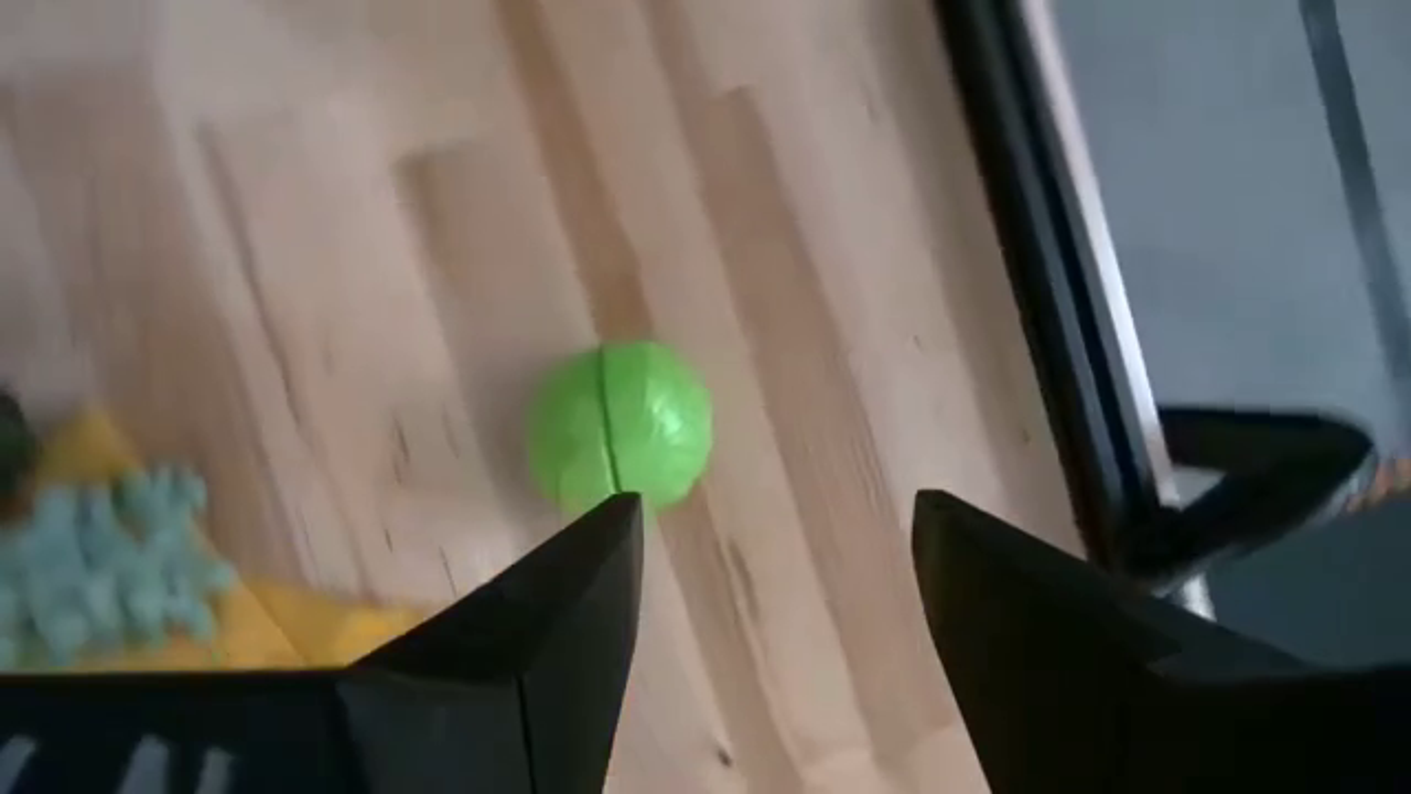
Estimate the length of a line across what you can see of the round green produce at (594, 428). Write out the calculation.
Physical span ≈ 5.0 cm
Endpoints: (530, 434), (710, 420)
Span in the image = √((710 − 530)² + (434 − 420)²) = 181 px
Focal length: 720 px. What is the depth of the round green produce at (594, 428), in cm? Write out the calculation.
Depth = focal length × physical span / span in the image = 720 × 5.0 / 181 = 19.9 cm
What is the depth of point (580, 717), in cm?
7.5
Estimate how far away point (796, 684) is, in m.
0.244
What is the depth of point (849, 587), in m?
0.248
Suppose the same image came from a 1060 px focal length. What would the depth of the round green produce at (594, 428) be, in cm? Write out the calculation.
Depth = focal length × physical span / span in the image = 1060 × 5.0 / 181 = 29.3 cm
